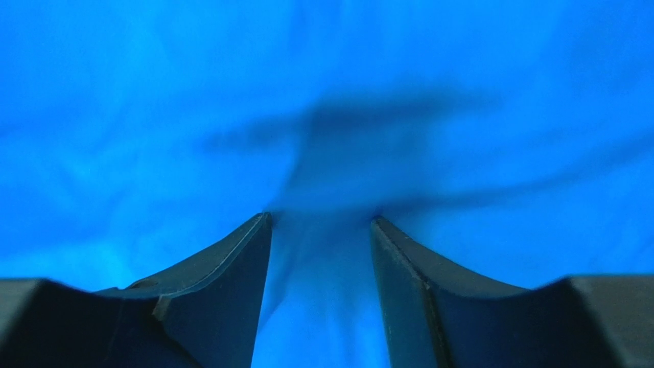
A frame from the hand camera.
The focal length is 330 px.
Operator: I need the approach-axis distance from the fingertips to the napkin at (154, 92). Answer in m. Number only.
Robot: 0.040
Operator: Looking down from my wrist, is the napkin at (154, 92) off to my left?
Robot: yes
